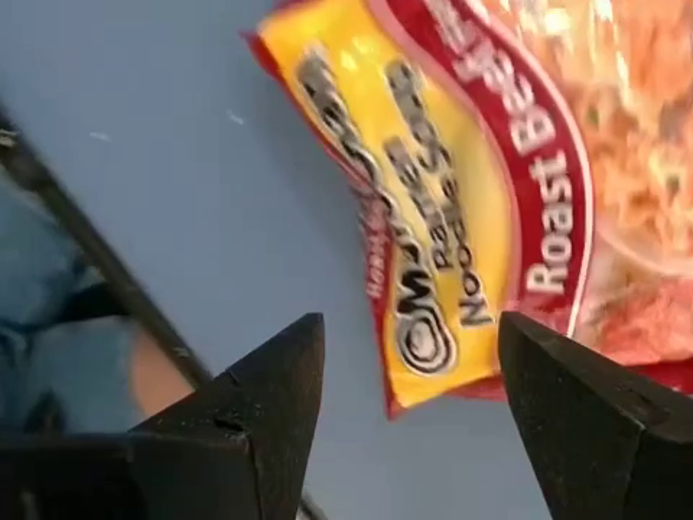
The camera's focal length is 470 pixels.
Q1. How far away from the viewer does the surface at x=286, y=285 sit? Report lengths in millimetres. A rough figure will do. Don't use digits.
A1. One hundred ninety-three millimetres.

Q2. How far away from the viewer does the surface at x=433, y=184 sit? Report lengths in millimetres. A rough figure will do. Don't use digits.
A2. One hundred seventeen millimetres.

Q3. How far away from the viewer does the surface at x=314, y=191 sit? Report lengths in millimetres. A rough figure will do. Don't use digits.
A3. One hundred seventy-three millimetres.

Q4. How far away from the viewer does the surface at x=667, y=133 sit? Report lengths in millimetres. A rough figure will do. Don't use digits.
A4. Ninety-six millimetres.

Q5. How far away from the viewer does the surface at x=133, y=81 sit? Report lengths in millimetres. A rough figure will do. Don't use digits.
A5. One hundred ninety-two millimetres.

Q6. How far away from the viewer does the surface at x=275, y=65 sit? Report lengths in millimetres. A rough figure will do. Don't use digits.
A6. One hundred thirty-three millimetres.

